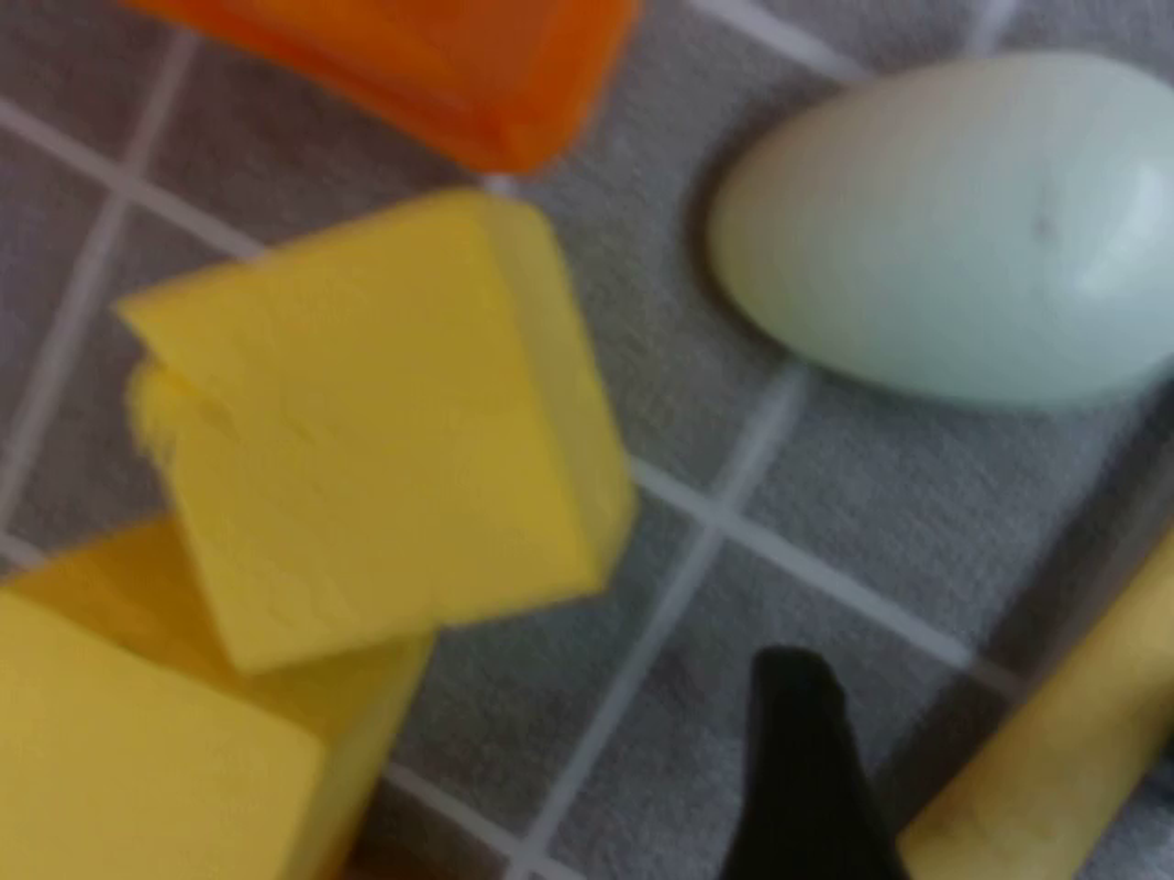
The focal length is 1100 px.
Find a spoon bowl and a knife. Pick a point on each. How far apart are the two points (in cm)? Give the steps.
Spoon bowl: pixel (956, 228), depth ≈ 11.5 cm
Knife: pixel (1064, 750), depth ≈ 12.6 cm
Gap in the image plane ≈ 5.9 cm
Depth gap = 12.6 - 11.5 = 1.1 cm
Straight-line distance = √(gap in the image plane² + depth gap²) = √(5.9² + 1.1²) = 6.0 cm
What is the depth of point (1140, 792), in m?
0.135
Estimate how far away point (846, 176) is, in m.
0.120
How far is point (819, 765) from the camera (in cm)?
8.7
